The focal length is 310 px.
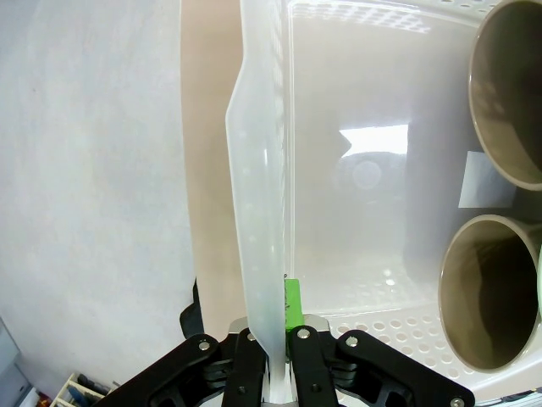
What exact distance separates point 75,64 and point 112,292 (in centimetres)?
118.4

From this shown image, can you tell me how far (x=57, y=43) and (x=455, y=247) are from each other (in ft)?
5.035

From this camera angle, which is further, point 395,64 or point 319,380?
point 395,64

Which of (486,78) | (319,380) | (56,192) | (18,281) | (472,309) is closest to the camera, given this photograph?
(319,380)

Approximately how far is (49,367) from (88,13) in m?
3.242

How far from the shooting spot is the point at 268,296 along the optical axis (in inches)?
3.82

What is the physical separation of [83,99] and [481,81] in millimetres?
1369

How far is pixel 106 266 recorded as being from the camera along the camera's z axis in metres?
1.433

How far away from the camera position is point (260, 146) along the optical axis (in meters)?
0.086

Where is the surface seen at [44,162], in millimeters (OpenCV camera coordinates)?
(-1137, -229, 1240)

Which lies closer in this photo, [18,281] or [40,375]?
[18,281]

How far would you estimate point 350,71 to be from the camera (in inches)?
6.11

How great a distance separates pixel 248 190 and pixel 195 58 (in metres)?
0.130

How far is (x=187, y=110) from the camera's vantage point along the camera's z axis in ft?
0.619

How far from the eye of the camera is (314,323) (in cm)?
11.4

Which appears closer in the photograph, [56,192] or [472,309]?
[472,309]

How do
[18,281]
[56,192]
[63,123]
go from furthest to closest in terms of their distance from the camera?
[18,281], [56,192], [63,123]

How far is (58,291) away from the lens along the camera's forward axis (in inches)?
64.44

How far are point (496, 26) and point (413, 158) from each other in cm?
9.6

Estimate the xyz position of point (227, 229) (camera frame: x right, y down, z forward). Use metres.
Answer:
(-0.031, 0.015, 0.220)

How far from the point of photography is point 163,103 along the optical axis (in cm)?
104.0

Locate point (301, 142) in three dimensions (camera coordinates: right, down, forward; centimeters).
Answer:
(1.8, -3.8, 17.3)

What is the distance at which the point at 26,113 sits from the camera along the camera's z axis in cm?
114.3
